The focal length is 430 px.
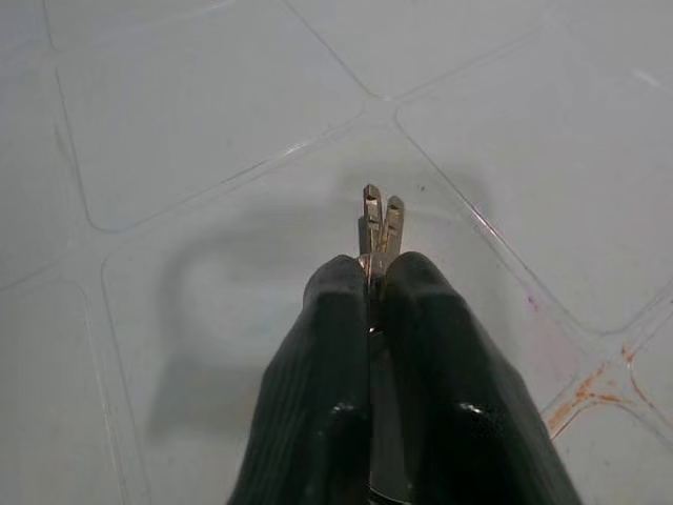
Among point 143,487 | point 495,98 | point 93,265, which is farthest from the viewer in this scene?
point 495,98

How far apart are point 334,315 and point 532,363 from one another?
0.07 metres

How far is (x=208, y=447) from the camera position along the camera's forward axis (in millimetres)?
98

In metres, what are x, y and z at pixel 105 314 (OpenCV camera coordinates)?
(-0.061, 0.018, 0.116)

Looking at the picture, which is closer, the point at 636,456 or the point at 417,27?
the point at 636,456

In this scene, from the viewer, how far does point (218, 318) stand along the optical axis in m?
0.11

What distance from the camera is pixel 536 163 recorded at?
0.14 metres

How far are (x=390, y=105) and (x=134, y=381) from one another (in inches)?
4.94

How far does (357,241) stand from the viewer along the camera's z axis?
12.7cm

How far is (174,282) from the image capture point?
0.12m

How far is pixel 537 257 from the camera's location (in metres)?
0.12

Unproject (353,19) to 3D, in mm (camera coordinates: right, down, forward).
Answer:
(10, -107, 201)

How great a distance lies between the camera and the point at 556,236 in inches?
5.04

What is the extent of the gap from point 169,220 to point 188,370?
4.8cm

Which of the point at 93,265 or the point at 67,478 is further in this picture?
the point at 93,265

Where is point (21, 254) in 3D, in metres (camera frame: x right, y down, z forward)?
(-0.092, 0.002, 0.127)

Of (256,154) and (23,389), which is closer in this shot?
(23,389)

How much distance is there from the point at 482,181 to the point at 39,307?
0.448ft

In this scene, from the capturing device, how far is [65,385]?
0.11 meters

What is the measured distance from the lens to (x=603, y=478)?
0.09 m

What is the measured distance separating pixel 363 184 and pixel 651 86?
130 mm

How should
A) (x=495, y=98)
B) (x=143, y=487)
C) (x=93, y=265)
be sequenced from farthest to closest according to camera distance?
(x=495, y=98)
(x=93, y=265)
(x=143, y=487)

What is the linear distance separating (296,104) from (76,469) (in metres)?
0.13
